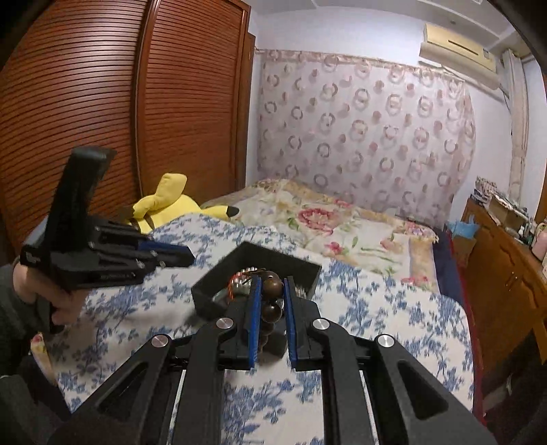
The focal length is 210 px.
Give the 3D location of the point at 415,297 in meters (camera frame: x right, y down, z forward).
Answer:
(0.253, 0.118, 0.297)

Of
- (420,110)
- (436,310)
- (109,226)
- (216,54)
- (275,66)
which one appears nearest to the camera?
(109,226)

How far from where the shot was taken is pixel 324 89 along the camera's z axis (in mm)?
1683

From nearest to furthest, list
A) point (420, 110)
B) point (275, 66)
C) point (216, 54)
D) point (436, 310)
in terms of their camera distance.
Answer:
point (436, 310)
point (216, 54)
point (420, 110)
point (275, 66)

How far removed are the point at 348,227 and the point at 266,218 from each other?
18.06 inches

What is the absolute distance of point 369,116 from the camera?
1.61m

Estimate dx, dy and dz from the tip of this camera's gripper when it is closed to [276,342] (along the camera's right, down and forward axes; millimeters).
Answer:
(3, 82, 73)

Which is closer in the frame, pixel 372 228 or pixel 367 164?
pixel 372 228

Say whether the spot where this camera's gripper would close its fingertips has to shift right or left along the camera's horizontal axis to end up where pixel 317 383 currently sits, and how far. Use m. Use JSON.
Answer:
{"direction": "right", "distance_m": 0.050}

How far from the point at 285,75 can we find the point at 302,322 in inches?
93.65

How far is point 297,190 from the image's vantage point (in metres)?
1.47

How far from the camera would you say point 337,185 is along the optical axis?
2053mm

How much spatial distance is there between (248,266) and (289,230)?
0.70m

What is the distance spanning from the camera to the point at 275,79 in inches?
72.19

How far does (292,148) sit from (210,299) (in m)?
2.13

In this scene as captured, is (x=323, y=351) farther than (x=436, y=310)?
No

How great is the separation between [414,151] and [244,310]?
2.11 meters

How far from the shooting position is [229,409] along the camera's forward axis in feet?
0.51

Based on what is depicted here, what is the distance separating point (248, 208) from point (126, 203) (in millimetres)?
638

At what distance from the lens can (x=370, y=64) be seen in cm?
135.8

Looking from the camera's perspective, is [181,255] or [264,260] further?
[264,260]

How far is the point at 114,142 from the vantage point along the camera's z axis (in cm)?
64.6

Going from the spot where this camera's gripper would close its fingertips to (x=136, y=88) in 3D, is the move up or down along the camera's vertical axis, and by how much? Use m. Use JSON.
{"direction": "up", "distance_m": 0.640}

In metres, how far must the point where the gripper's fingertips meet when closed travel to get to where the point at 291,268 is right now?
0.18

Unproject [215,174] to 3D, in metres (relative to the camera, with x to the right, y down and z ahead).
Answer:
(-0.360, -0.359, 1.277)

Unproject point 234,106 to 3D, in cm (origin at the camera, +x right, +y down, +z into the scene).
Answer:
(-24.5, -81.0, 118.6)

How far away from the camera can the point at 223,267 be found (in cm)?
29.0
